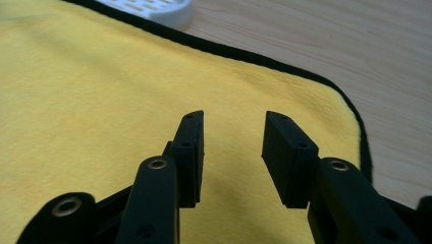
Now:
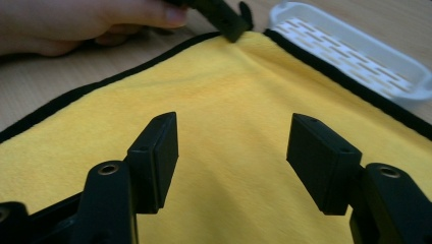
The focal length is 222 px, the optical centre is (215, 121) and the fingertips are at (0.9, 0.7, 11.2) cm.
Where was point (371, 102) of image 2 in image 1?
[132, 24]
